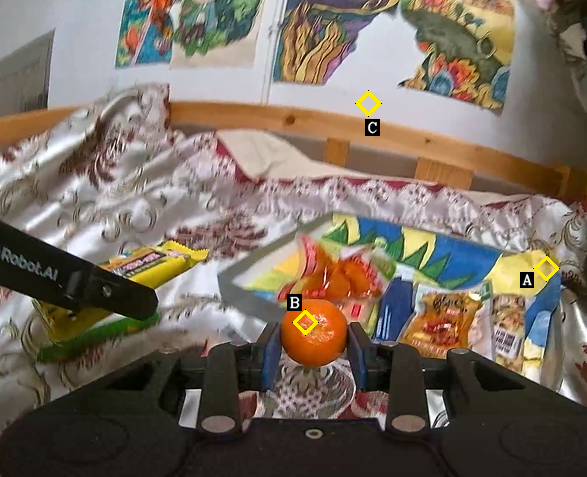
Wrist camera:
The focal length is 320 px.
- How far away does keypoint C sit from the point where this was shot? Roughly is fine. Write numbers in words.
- sixty-six centimetres
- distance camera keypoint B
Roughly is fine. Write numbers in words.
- fourteen centimetres
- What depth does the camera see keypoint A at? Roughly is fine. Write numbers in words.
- thirty-two centimetres
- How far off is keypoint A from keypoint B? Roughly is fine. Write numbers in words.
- thirty-seven centimetres
